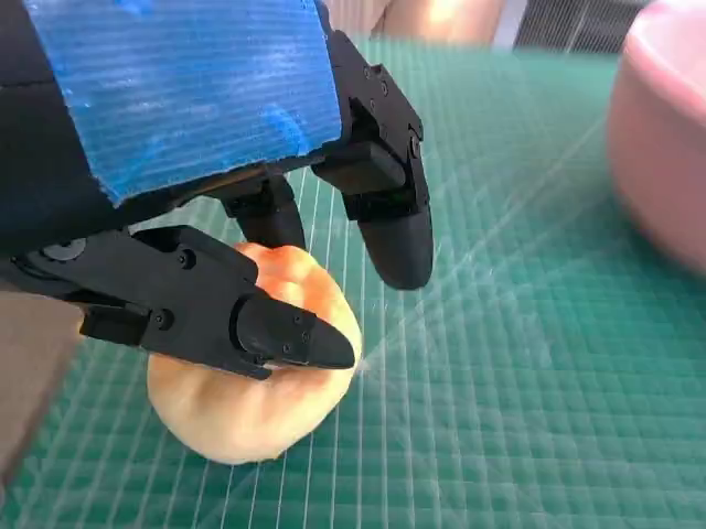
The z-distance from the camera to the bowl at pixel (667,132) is 18.8 cm.
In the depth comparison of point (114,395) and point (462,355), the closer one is point (114,395).
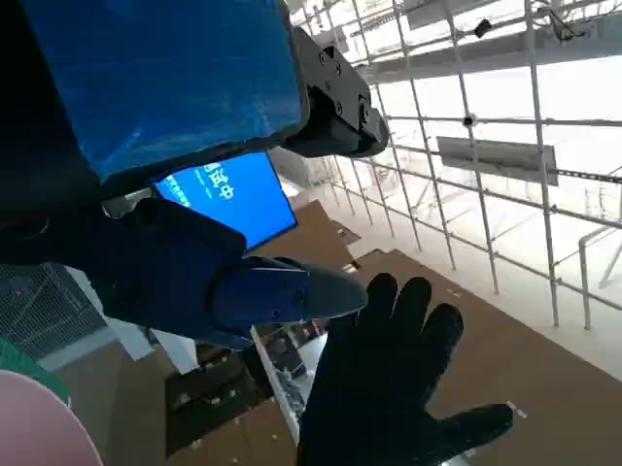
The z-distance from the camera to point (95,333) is 128.9 cm.
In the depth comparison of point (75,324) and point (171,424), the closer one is point (75,324).
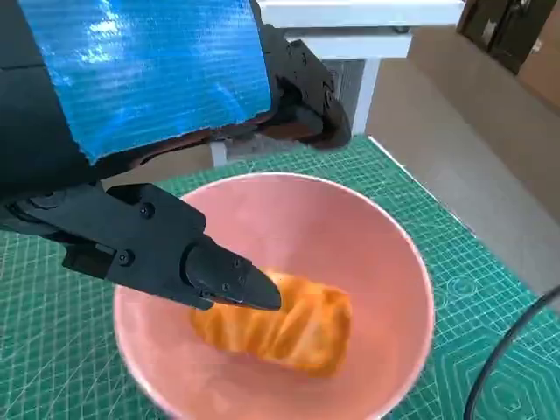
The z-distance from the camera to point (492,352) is 28.3 cm.
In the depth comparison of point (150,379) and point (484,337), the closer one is point (150,379).
